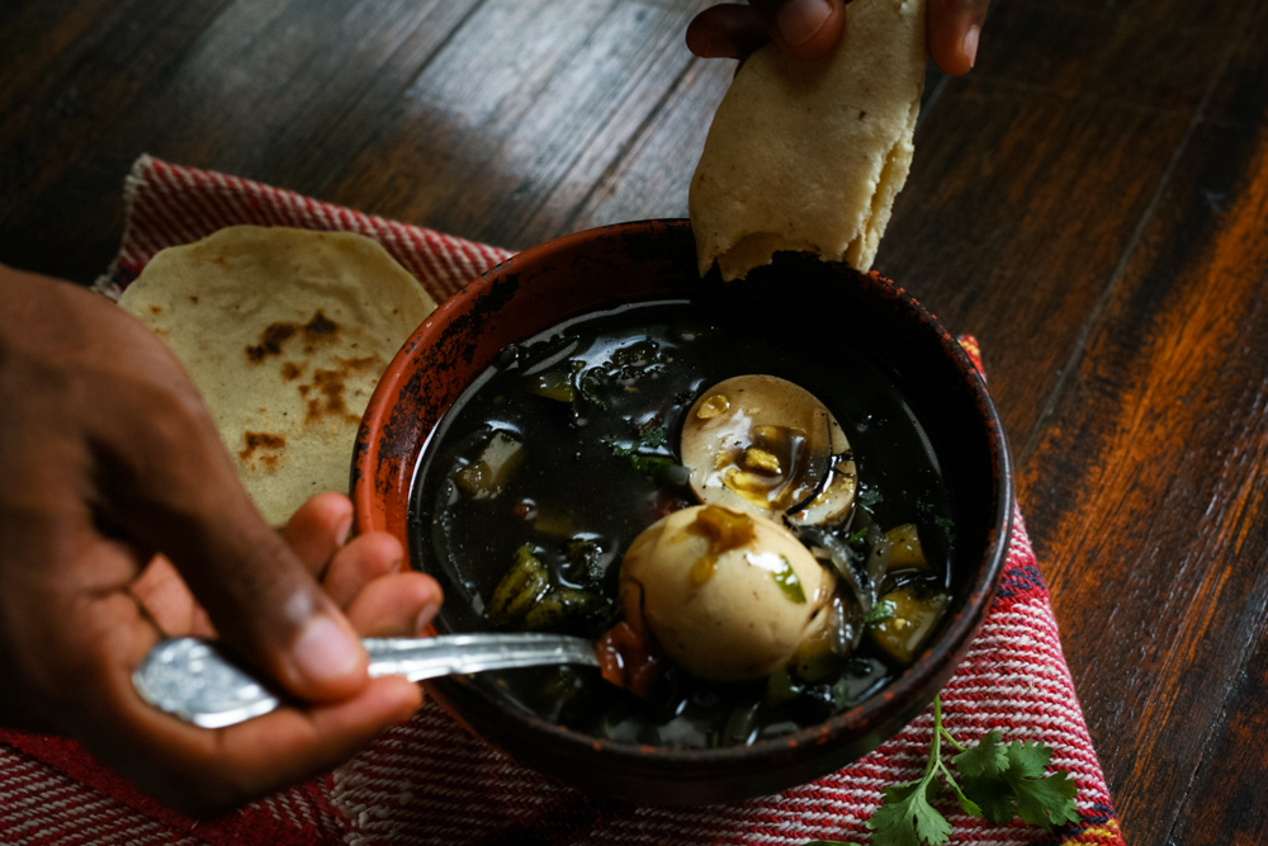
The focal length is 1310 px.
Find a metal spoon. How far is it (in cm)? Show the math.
Location: (246, 698)
Edge pixels: (136, 686), (592, 644)
Apparent size = sqrt((592 - 136)^2 + (686 - 644)^2) = 458 px
Actual size: about 9.9 cm
Depth = focal length * actual size / apparent size = 1310 * 9.9 / 458 = 28.3 cm
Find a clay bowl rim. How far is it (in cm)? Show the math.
Location: (666, 757)
Edge pixels: (372, 402), (965, 651)
Apparent size = sqrt((965 - 372)^2 + (651 - 402)^2) = 643 px
Actual size: about 16.5 cm
Depth = focal length * actual size / apparent size = 1310 * 16.5 / 643 = 33.6 cm
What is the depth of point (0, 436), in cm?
28.6
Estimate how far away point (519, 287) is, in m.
0.406
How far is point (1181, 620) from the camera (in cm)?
42.2
